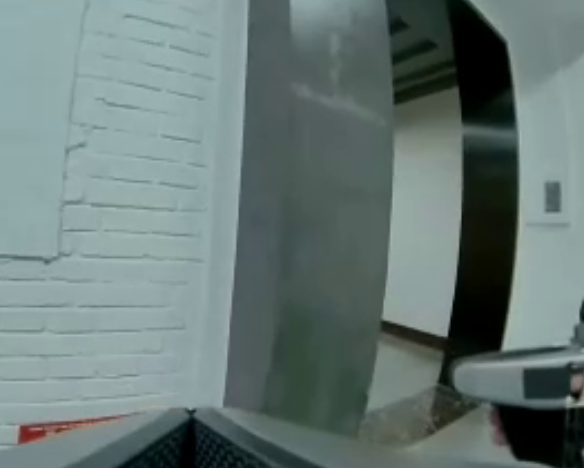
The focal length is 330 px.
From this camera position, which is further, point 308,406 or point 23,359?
point 308,406

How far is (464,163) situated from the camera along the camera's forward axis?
282.5cm

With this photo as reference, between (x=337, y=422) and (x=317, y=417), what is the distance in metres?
0.091

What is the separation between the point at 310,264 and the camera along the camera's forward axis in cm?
78.4

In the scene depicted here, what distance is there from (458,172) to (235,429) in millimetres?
3297

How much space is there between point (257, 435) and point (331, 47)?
2.960ft

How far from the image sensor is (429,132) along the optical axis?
3171 mm

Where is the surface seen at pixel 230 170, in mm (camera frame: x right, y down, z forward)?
(-157, -170, 877)

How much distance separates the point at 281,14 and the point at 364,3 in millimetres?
308

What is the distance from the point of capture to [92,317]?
2.237ft

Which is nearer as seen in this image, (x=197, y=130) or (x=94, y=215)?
(x=94, y=215)

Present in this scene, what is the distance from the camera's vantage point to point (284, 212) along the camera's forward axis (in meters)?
0.744

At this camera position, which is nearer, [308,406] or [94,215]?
[94,215]

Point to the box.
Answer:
(41, 433)

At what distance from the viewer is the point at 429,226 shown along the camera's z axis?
3.203 m

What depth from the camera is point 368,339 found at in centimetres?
94.0

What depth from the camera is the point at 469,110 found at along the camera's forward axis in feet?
9.044

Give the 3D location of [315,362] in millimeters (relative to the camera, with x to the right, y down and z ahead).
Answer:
(66, 309, 816)
